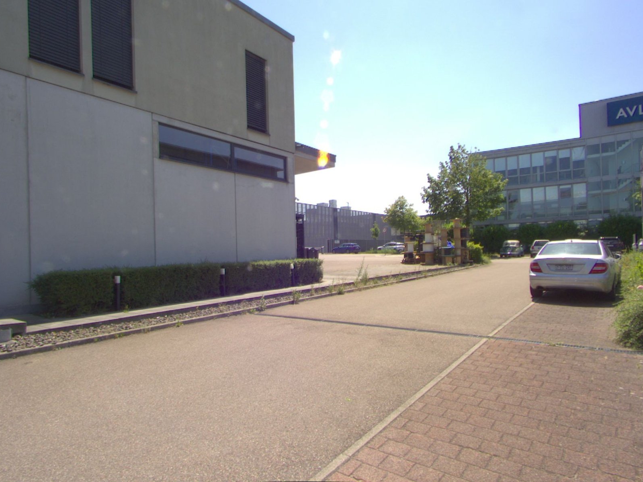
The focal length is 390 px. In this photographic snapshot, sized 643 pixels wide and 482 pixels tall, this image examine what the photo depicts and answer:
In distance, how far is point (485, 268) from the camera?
24489mm

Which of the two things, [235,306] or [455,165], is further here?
[455,165]

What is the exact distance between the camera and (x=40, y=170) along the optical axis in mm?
8234

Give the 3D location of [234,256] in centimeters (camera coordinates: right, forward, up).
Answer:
(-282, 1256, -47)

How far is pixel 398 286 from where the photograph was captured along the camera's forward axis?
15.1 meters

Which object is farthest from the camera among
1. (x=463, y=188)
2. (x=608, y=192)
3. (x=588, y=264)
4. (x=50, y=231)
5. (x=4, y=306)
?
(x=608, y=192)

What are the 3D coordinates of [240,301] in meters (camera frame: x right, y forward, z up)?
(-2.03, 9.78, -1.46)

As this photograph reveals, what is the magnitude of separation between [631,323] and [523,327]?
1547 mm

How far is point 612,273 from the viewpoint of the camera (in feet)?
30.5

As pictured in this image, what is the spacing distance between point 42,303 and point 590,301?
12372mm

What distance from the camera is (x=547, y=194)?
43.0 metres

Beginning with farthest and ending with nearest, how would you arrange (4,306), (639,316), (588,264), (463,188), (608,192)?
(608,192)
(463,188)
(588,264)
(4,306)
(639,316)

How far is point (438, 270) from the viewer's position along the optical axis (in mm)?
21204

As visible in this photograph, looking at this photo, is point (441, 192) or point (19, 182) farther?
point (441, 192)

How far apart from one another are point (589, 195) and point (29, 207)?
47123 mm

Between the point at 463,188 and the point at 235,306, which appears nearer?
the point at 235,306

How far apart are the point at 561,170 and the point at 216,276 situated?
49.2 metres

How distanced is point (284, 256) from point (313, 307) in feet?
16.1

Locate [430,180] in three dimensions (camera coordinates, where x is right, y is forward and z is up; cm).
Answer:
(1052, 3888, 564)

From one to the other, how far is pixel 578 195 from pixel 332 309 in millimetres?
41782

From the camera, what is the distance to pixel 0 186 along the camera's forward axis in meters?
7.65

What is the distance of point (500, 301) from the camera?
1026 cm

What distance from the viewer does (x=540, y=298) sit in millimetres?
10568
